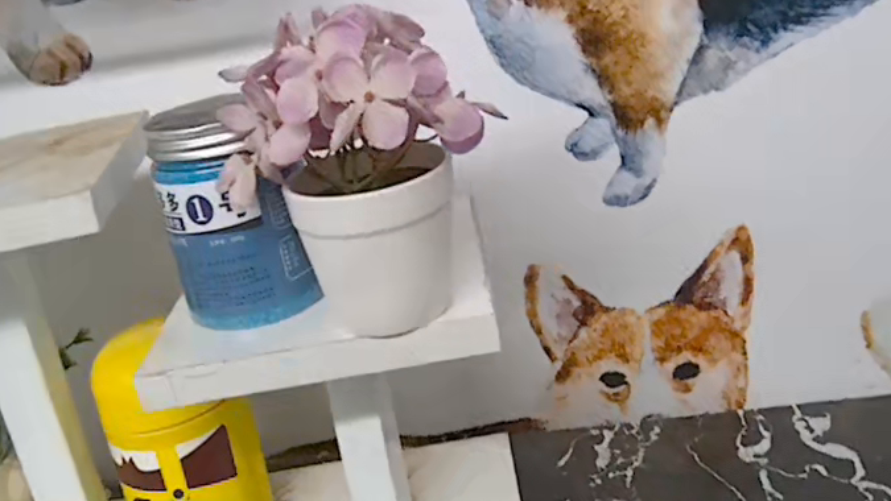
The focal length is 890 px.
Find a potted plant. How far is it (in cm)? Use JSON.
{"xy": [349, 119], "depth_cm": 32.7}
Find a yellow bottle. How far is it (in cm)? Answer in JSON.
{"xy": [190, 454], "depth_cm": 44.1}
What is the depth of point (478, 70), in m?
0.537
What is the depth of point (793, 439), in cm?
52.3
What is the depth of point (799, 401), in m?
0.594
